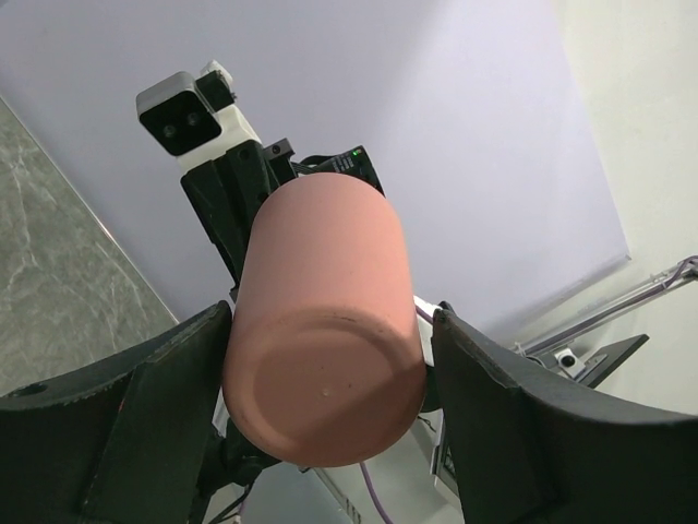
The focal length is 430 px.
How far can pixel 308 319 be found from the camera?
0.366 ft

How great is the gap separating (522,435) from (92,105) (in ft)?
2.880

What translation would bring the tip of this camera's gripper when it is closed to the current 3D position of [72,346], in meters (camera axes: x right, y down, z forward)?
(-0.356, 0.090, 0.406)

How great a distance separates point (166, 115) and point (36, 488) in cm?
25.4

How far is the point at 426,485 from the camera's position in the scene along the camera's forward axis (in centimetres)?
109.2

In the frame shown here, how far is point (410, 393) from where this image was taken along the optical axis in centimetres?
12.1

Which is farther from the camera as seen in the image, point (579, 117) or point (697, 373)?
point (697, 373)

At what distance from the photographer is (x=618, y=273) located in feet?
3.073

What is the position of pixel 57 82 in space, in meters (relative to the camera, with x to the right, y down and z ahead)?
(-0.501, -0.314, 0.728)

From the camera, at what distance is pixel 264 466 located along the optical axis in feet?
1.887

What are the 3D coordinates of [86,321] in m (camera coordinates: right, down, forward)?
(-0.369, 0.080, 0.599)

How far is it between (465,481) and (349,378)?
1.52 inches

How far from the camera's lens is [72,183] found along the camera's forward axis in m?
0.755

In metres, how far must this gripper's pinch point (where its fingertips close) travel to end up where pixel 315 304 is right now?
0.038

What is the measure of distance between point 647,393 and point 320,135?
0.986 m

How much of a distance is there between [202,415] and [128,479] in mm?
40

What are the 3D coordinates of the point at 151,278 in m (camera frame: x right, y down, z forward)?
(-0.379, 0.027, 0.820)

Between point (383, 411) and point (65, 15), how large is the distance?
87.2 cm

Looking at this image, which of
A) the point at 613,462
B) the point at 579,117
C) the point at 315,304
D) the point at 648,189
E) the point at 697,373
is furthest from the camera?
the point at 697,373

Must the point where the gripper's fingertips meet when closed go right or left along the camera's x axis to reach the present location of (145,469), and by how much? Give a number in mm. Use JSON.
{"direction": "left", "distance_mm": 37}

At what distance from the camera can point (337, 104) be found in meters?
0.763

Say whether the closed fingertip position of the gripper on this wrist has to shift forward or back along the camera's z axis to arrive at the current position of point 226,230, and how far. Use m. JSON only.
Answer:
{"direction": "forward", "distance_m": 0.114}

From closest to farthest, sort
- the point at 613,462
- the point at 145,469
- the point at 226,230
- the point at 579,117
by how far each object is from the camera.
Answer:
the point at 613,462 → the point at 145,469 → the point at 226,230 → the point at 579,117

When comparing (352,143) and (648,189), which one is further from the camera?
(648,189)

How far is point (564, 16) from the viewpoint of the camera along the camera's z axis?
767 millimetres

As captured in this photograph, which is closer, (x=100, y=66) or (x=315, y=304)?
(x=315, y=304)

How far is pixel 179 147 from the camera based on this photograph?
0.949 feet
